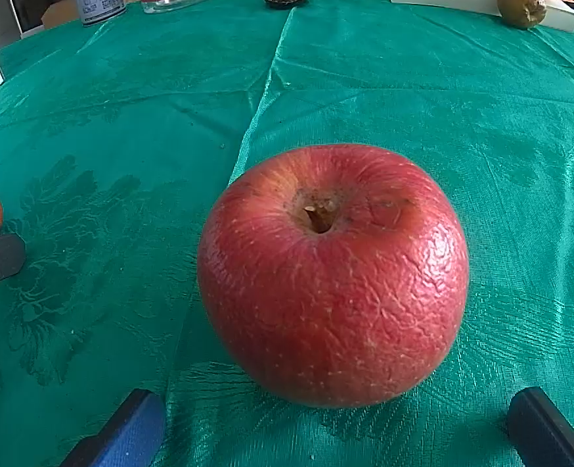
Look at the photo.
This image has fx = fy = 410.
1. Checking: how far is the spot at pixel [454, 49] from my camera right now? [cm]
About 26.3 centimetres.
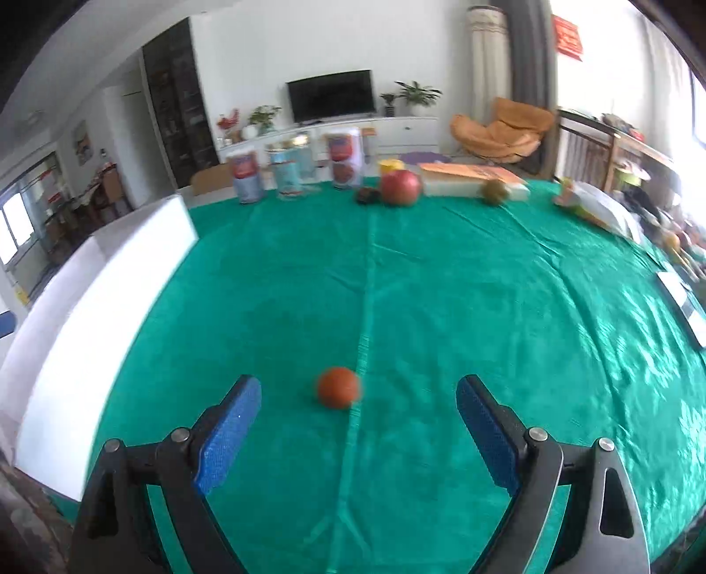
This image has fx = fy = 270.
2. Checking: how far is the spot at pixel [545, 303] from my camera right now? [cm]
About 23.3 centimetres.
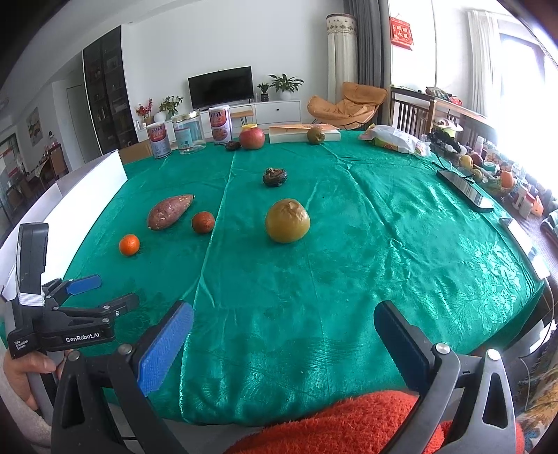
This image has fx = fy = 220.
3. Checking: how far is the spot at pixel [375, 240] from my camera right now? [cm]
About 25.2 centimetres.
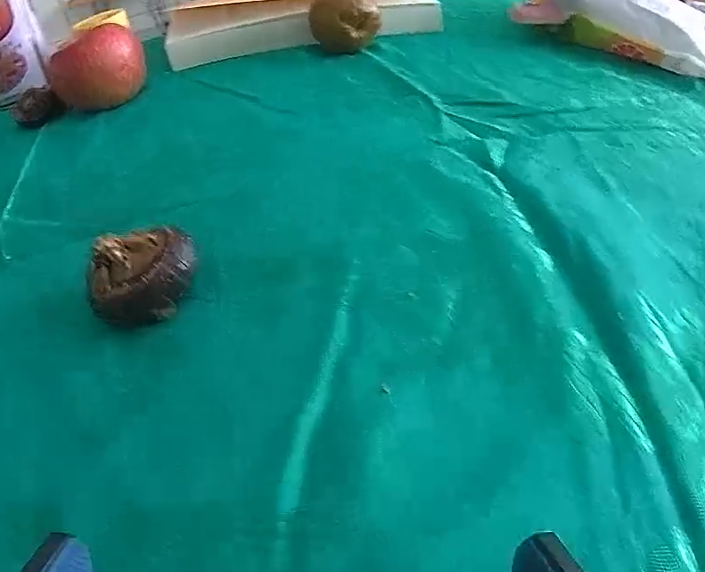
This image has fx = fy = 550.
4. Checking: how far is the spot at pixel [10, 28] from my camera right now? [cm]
About 35.3 centimetres.
